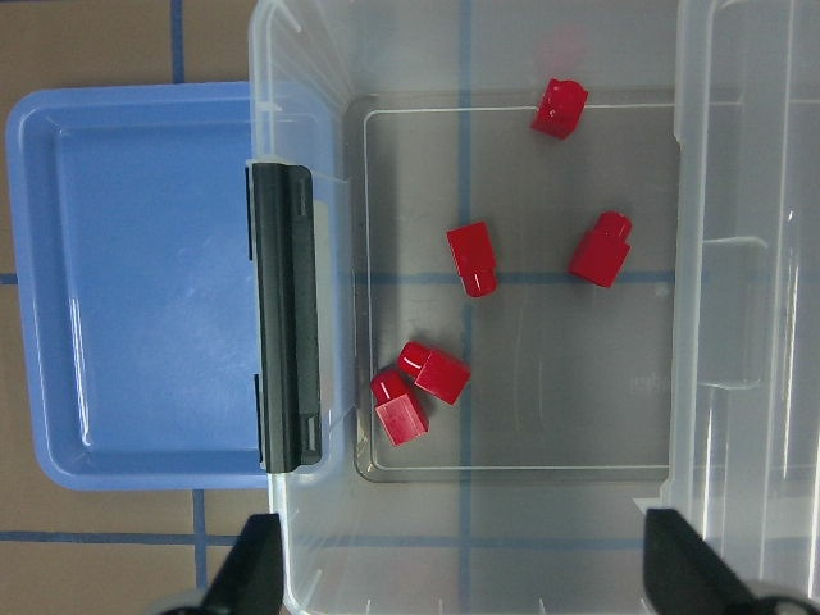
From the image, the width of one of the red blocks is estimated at three centimetres.
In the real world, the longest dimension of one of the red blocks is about six centimetres.
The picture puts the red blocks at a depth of forty-seven centimetres.
